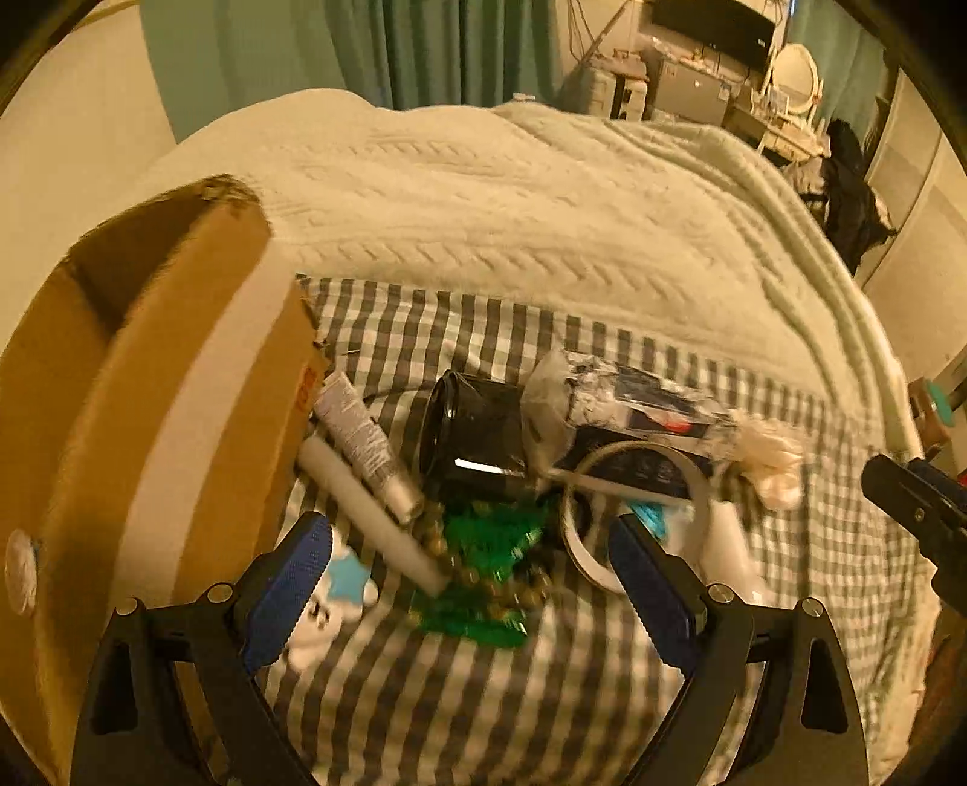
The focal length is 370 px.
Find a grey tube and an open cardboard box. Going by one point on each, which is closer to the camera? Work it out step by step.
Grey tube: pixel (362, 436), depth ≈ 20.7 cm
Open cardboard box: pixel (151, 393), depth ≈ 8.7 cm
Compare the depths: 8.7 < 20.7
Closer: open cardboard box
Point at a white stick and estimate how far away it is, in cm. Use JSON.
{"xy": [375, 519], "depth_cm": 18.6}
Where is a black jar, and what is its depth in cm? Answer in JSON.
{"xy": [477, 438], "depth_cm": 17.9}
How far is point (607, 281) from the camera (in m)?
0.246
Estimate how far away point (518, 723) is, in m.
0.125
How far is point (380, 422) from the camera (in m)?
0.224
